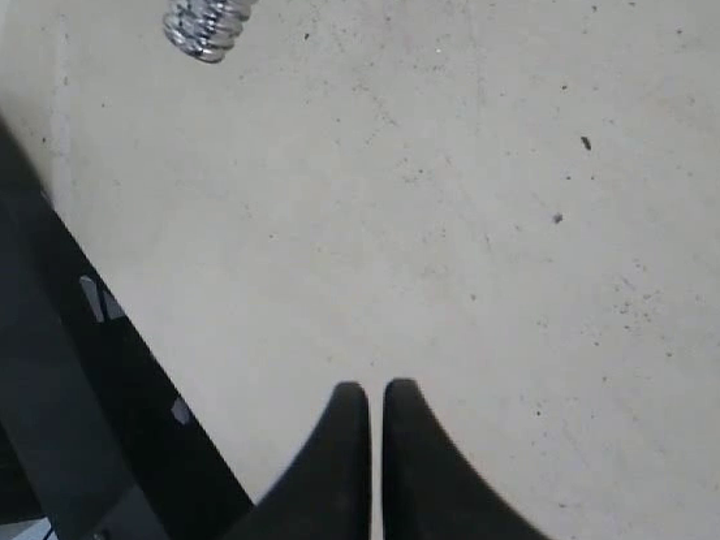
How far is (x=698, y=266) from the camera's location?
6.47 inches

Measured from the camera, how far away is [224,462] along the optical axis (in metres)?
0.29

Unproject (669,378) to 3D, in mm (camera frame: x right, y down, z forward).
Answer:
(81, 28, 169)

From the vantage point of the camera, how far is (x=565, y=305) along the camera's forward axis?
0.19m

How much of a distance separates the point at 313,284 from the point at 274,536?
0.583 feet

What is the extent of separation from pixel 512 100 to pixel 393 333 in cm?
8.7

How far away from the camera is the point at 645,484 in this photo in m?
0.17

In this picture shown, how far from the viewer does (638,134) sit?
172 millimetres

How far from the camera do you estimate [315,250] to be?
0.806 ft

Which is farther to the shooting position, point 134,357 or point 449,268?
point 134,357

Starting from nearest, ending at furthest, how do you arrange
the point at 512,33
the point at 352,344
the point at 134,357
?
the point at 512,33
the point at 352,344
the point at 134,357

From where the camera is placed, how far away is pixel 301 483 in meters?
0.08

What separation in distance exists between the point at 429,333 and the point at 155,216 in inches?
6.30

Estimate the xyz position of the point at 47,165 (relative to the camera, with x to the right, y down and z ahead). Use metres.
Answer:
(-0.178, -0.060, 0.371)

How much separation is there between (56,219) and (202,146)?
0.437 feet

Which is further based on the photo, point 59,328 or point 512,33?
point 59,328

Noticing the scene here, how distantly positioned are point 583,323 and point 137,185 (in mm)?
226

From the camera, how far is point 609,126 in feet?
0.58

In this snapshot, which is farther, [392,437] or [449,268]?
[449,268]

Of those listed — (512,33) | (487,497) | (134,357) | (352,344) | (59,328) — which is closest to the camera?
(487,497)

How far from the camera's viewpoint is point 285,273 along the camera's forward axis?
256mm

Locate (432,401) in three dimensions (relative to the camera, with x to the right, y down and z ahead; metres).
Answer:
(0.024, 0.044, 0.215)

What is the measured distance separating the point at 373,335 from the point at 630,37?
0.12 meters
